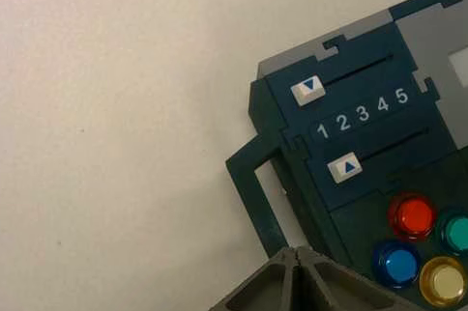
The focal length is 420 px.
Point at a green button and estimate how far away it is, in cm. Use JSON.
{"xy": [461, 232], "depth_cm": 27.0}
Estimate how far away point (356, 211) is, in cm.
27.4
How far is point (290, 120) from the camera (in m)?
0.276
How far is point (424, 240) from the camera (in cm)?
27.6
